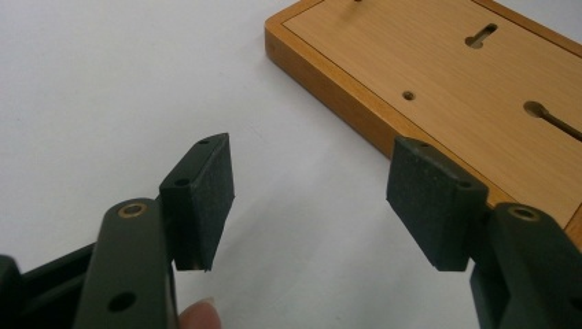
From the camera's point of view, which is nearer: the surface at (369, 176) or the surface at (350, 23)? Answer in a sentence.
The nearer one is the surface at (369, 176).
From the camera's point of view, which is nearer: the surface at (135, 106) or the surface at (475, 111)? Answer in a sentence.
The nearer one is the surface at (475, 111).
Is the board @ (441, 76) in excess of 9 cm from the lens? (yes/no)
yes
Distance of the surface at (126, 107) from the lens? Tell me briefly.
15.7 cm, roughly.
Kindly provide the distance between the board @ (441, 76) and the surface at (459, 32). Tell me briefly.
Looks like 3.8 cm.
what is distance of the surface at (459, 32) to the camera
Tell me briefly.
Somewhere near 16.1 cm.
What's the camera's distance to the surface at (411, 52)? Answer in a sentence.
The surface at (411, 52) sits about 15.2 cm away.
